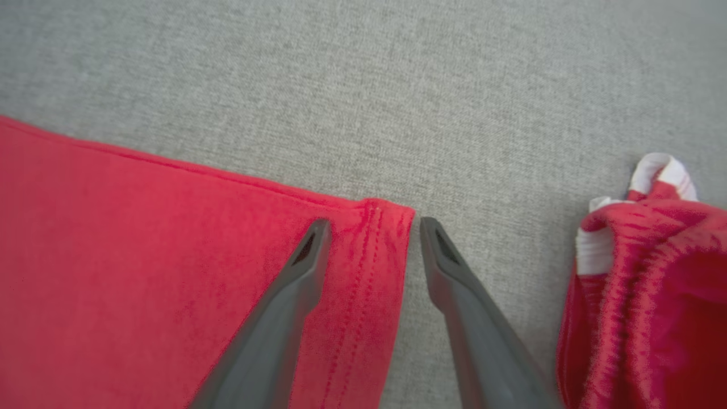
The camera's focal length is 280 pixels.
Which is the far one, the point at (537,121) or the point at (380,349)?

the point at (537,121)

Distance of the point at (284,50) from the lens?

0.112 metres

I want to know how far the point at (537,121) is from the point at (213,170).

0.136 metres

